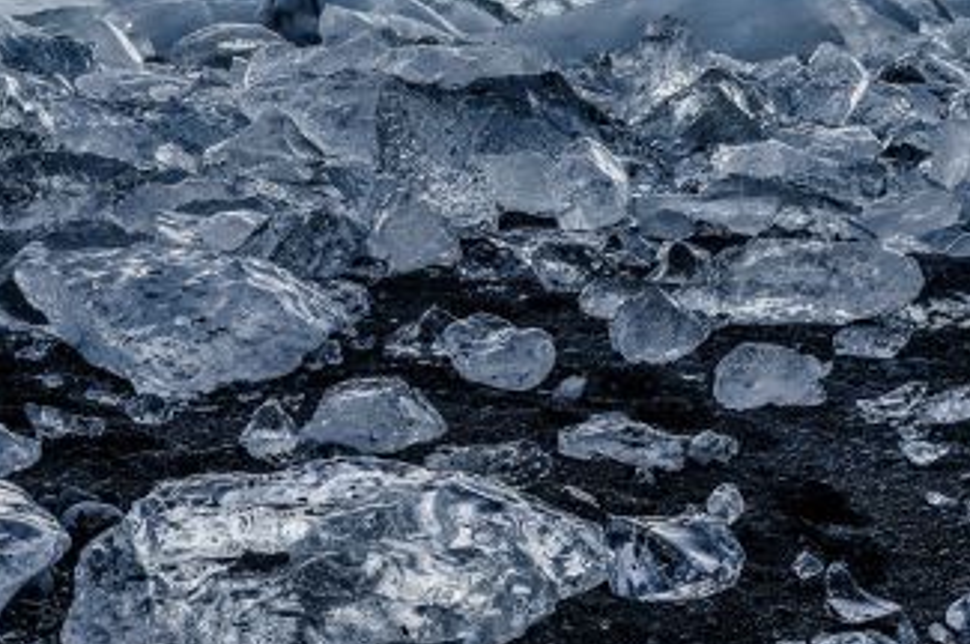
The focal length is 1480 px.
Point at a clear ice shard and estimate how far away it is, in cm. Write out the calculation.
Position in the image: (320, 579)
Opposite edges: (76, 603), (607, 556)
Size in pixels = √((607 - 76)² + (603 - 556)²) = 533 px
Physical size ≈ 48.0 cm
Depth = focal length · physical size / size in pixels = 1480 · 48.0 / 533 = 133.3 cm
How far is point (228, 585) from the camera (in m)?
1.31
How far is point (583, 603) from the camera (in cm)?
140.5
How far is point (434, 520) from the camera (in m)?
1.39
